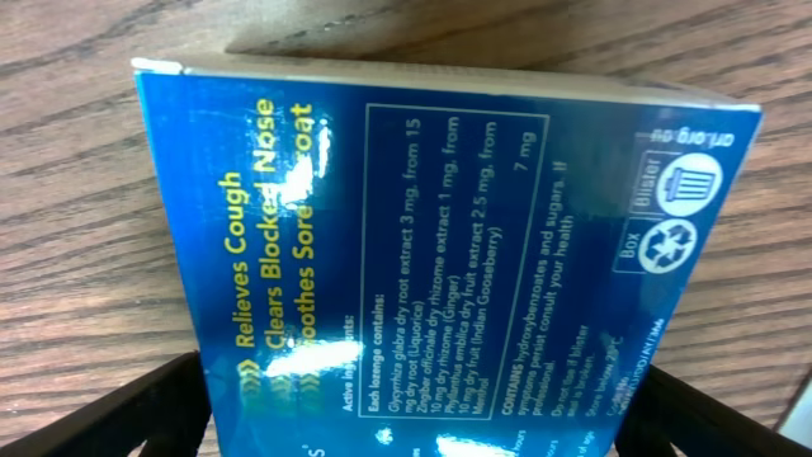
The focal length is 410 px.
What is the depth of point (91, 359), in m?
0.110
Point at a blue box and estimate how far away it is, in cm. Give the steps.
Pixel: (440, 221)
Edge pixels: (176, 254), (695, 262)
Span in the image = √((695 - 176)² + (262 - 254)²) = 519 px
Real span ≈ 7.7 cm
Distance from the camera = focal length × real span / span in the image = 410 × 7.7 / 519 = 6.1 cm
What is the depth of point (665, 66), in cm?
7.7
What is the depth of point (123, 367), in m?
0.111
